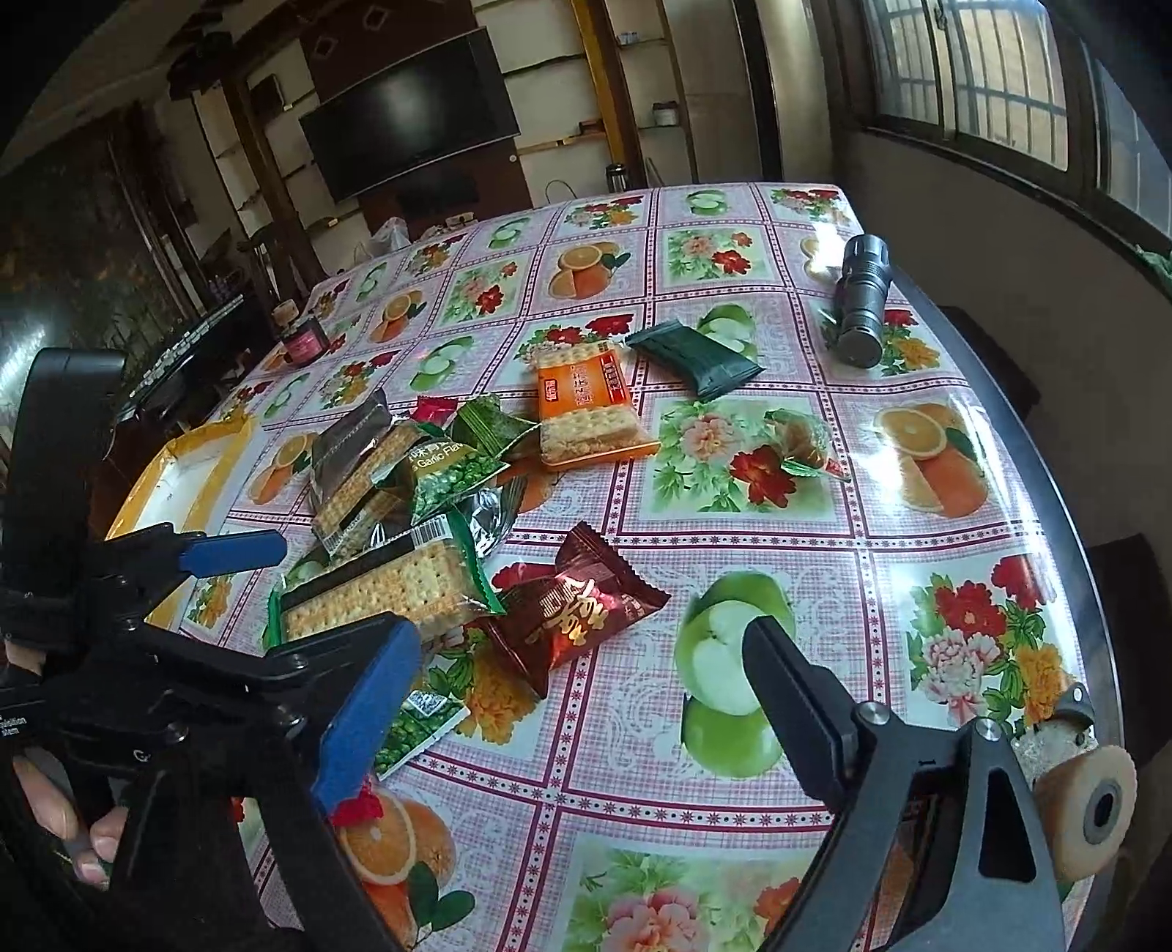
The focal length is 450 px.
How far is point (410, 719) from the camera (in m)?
0.161
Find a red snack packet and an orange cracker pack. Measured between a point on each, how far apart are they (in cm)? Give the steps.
Red snack packet: pixel (555, 619), depth ≈ 16.1 cm
Orange cracker pack: pixel (587, 414), depth ≈ 25.1 cm
Offset across the image ≈ 9.2 cm
Depth offset = 25.1 - 16.1 = 9.0 cm
Total distance = sqrt(offset across the image^2 + depth offset^2) = sqrt(9.2^2 + 9.0^2) = 12.9 cm
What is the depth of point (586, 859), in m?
0.121
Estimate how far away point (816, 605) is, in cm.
16.6
